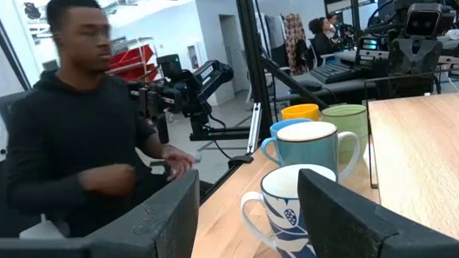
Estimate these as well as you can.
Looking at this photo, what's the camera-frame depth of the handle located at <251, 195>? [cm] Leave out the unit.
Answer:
32.6
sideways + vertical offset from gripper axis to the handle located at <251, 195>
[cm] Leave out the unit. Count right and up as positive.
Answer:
(1.8, -12.8)
